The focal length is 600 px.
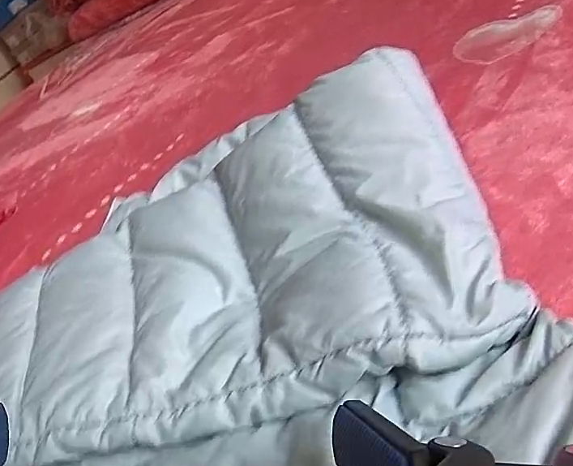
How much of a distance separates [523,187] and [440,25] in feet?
0.910

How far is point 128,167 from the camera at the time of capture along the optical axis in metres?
0.549

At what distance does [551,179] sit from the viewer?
0.244 metres

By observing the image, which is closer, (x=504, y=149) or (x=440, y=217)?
(x=440, y=217)

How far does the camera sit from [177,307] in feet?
0.680

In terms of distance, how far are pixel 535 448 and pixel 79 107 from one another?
879 millimetres

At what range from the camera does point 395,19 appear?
53.7 cm

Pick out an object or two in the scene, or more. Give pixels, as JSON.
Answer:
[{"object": "pale blue jacket", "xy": [288, 302]}]

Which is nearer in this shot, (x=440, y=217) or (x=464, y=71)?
(x=440, y=217)

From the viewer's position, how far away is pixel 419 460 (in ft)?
0.323

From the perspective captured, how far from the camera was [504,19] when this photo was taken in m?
0.422

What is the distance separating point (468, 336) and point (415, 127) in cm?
9.1

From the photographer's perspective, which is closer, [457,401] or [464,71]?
[457,401]

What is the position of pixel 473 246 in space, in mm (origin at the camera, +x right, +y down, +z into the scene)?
(59, 3, 188)

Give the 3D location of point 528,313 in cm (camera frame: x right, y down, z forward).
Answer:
(7.2, 2.2, 17.1)

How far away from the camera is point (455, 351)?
0.164m

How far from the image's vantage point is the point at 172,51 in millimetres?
876

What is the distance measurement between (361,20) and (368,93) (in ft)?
1.218
